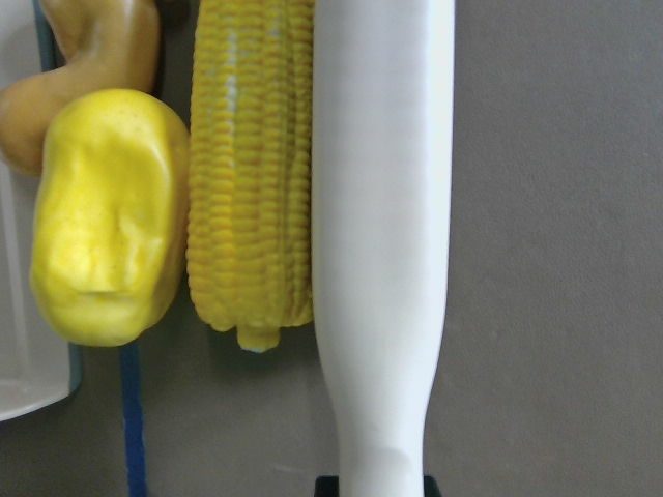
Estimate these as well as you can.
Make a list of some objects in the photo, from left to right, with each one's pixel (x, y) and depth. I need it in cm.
1. white plastic tray: [38, 369]; 23.1 cm
2. brown ginger root: [103, 44]; 18.8 cm
3. yellow bell pepper: [110, 218]; 16.5 cm
4. yellow corn cob: [249, 245]; 15.8 cm

